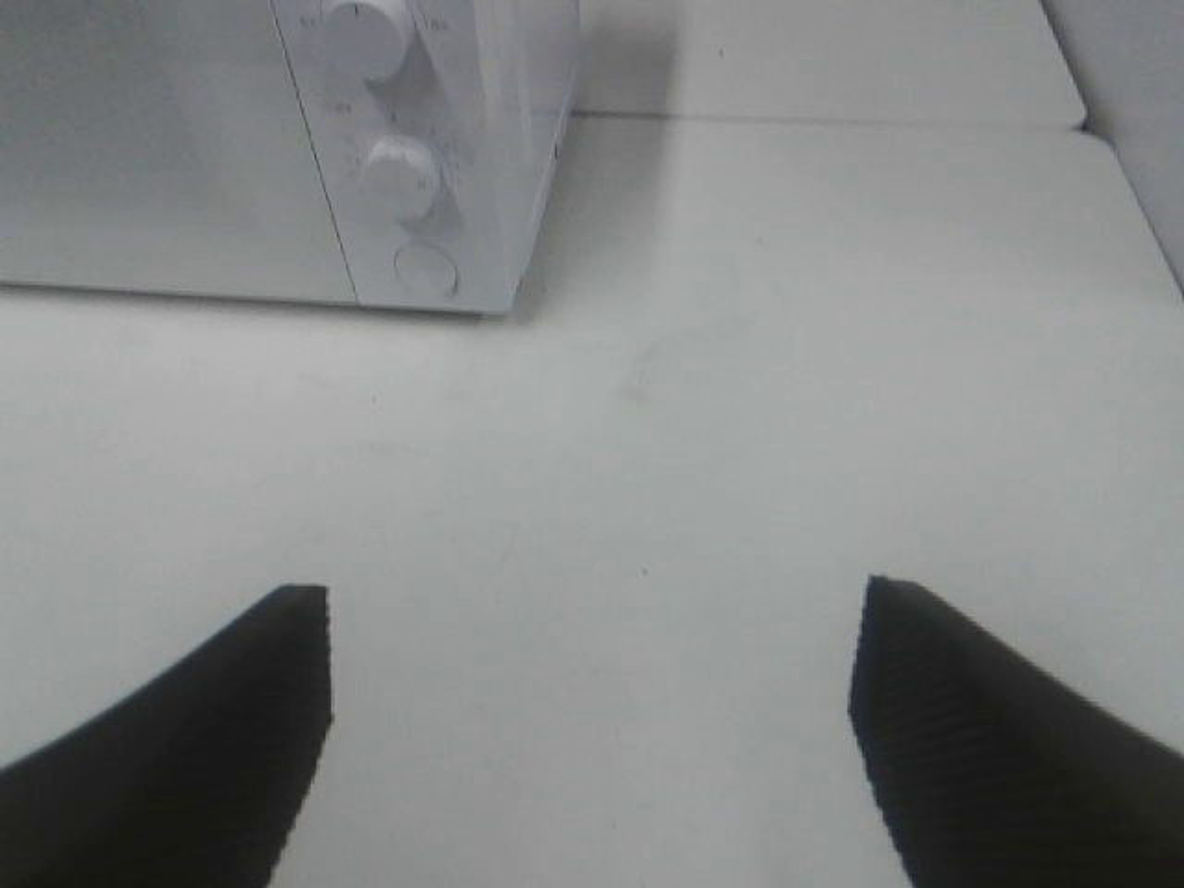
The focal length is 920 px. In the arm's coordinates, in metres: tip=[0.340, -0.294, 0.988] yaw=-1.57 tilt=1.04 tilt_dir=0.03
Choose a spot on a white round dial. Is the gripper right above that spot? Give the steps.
White round dial: at (367, 32)
Where the gripper would land: below the picture
Gap right in the picture ~ -0.097 m
Gap up in the picture ~ 0.328 m
Picture right, in the arm's axes = (cos(yaw), sin(yaw)) = (cos(-1.57), sin(-1.57)) = (0.001, -1.000)
Picture up, in the arm's axes = (-sin(yaw), cos(yaw)) = (1.000, 0.001)
Move = gap right * picture right + gap up * picture up = -0.097 * (0.001, -1.000) + 0.328 * (1.000, 0.001) = (0.328, 0.097) m
Target = tip + move = (0.340, -0.294) + (0.328, 0.097) = (0.668, -0.197) m
Length of the move = sqrt(0.328**2 + 0.097**2) = 0.342 m
Lined up (within 0.02 m)? 0.342 >= 0.02, so no
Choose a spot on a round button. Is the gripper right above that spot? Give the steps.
Round button: at (426, 269)
Where the gripper would land: below the picture
Gap right in the picture ~ -0.095 m
Gap up in the picture ~ 0.334 m
Picture right, in the arm's axes = (cos(yaw), sin(yaw)) = (cos(-1.57), sin(-1.57)) = (0.001, -1.000)
Picture up, in the arm's axes = (-sin(yaw), cos(yaw)) = (1.000, 0.001)
Move = gap right * picture right + gap up * picture up = -0.095 * (0.001, -1.000) + 0.334 * (1.000, 0.001) = (0.334, 0.095) m
Target = tip + move = (0.340, -0.294) + (0.334, 0.095) = (0.674, -0.199) m
Length of the move = sqrt(0.334**2 + 0.095**2) = 0.347 m
Lined up (within 0.02 m)? 0.347 >= 0.02, so no
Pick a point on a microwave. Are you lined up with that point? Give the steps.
Microwave: at (343, 152)
Where the gripper would land: below the picture
Gap right in the picture ~ -0.127 m
Gap up in the picture ~ 0.343 m
Picture right, in the arm's axes = (cos(yaw), sin(yaw)) = (cos(-1.57), sin(-1.57)) = (0.001, -1.000)
Picture up, in the arm's axes = (-sin(yaw), cos(yaw)) = (1.000, 0.001)
Move = gap right * picture right + gap up * picture up = -0.127 * (0.001, -1.000) + 0.343 * (1.000, 0.001) = (0.343, 0.127) m
Target = tip + move = (0.340, -0.294) + (0.343, 0.127) = (0.683, -0.167) m
Length of the move = sqrt(0.343**2 + 0.127**2) = 0.366 m
Lined up (within 0.02 m)? 0.366 >= 0.02, so no
